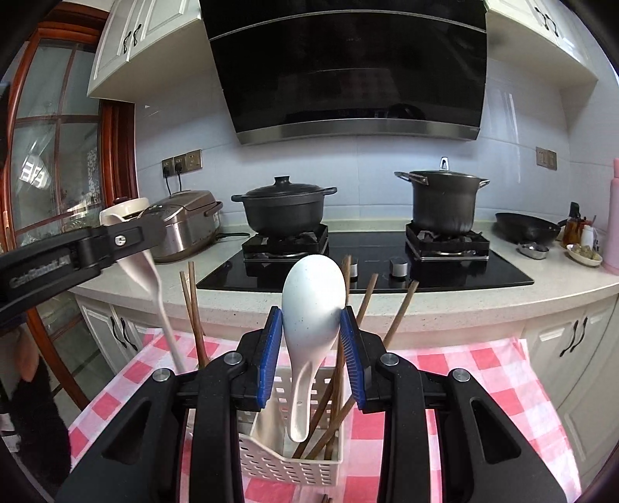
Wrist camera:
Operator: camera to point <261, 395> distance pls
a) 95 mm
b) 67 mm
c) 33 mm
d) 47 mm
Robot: b
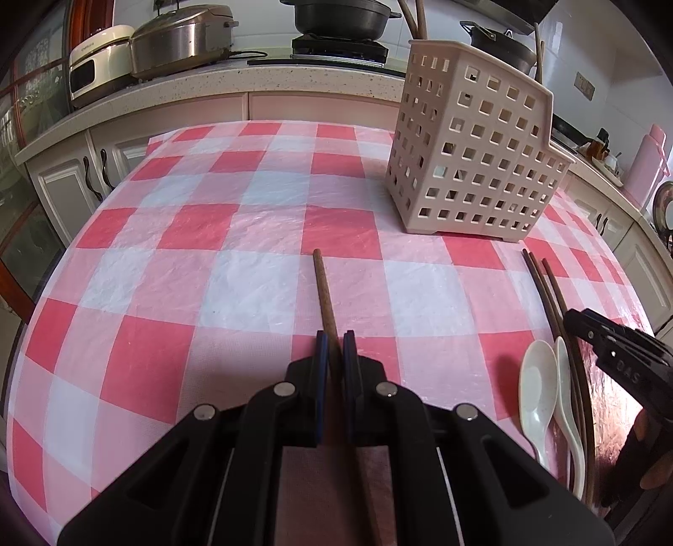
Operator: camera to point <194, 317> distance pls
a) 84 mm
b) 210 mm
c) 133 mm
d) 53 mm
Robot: c
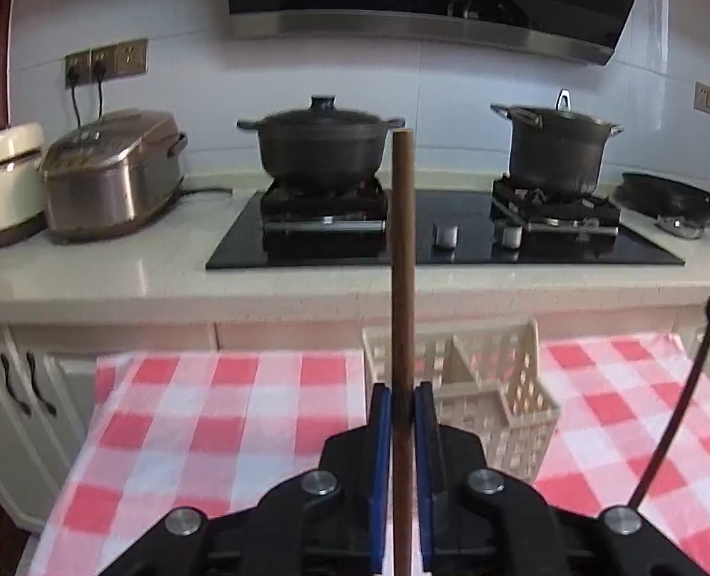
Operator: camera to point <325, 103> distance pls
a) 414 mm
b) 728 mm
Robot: b
